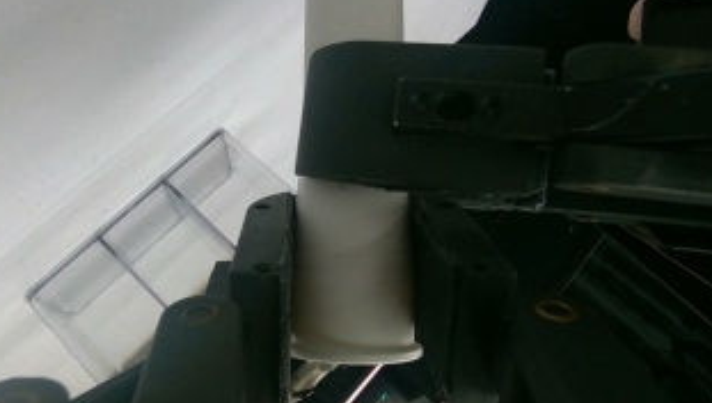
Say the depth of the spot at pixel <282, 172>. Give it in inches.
Somewhere near 15.2 inches.
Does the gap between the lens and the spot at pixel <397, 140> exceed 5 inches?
no
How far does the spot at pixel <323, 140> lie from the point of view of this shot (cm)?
The spot at pixel <323, 140> sits about 8.3 centimetres away.
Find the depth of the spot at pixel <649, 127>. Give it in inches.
Roughly 2.5 inches.
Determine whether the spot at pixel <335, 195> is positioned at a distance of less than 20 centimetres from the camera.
yes
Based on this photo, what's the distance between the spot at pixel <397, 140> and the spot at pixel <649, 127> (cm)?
Around 3.4 centimetres, point to point.
